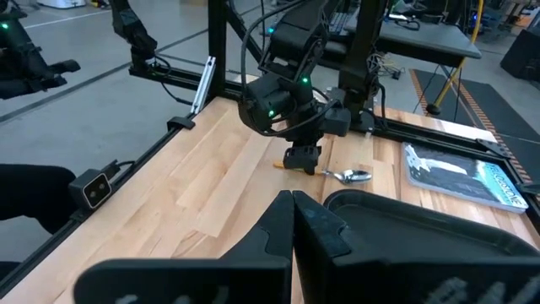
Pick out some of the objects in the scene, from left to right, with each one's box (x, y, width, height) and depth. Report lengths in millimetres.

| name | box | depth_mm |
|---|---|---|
| black plastic tray | [324, 190, 216, 69] | 475 |
| gray desk | [344, 10, 137, 57] | 982 |
| book with dark cover | [403, 143, 125, 71] | 600 |
| black floor mat | [413, 70, 127, 112] | 2684 |

